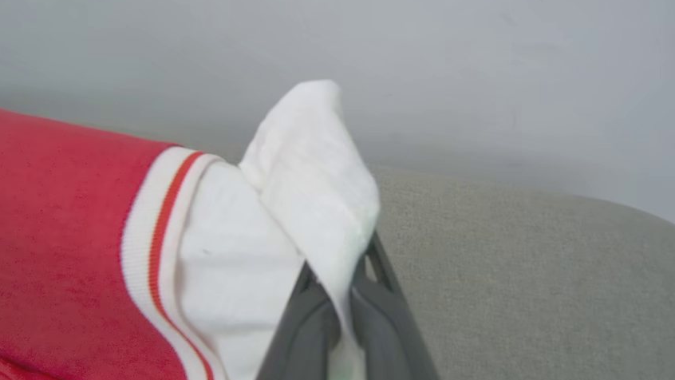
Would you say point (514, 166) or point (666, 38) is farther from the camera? Point (514, 166)
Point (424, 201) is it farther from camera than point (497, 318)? Yes
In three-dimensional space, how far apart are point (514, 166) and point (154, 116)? Around 536mm
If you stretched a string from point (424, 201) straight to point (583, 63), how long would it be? Around 256mm
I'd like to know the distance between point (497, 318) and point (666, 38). Around 364mm
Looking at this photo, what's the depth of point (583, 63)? Around 438mm
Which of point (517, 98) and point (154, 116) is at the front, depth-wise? Point (517, 98)
